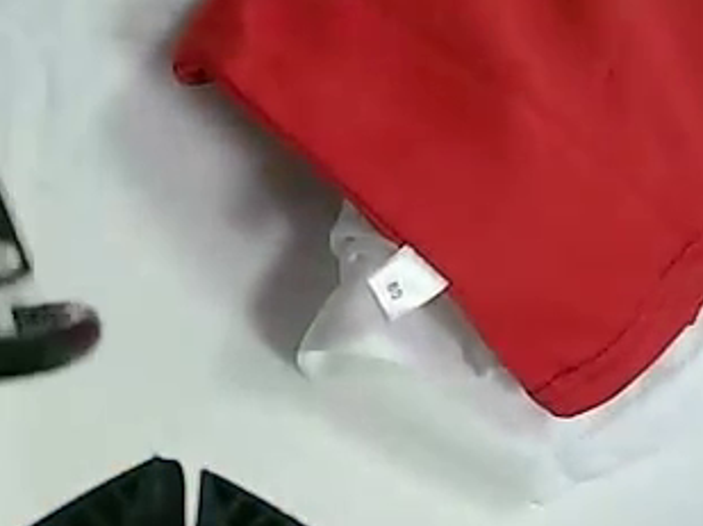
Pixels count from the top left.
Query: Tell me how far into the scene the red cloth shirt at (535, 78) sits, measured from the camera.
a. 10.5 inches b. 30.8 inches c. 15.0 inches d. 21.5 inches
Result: a
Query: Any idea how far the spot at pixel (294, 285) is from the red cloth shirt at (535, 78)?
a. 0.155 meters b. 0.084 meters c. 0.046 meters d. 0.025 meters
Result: b
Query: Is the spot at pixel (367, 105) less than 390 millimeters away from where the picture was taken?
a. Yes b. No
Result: a
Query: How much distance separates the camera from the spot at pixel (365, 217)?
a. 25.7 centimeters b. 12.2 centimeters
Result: a
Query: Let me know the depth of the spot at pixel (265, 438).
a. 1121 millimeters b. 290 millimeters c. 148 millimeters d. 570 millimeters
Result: b
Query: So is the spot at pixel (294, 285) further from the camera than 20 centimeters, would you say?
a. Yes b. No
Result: a
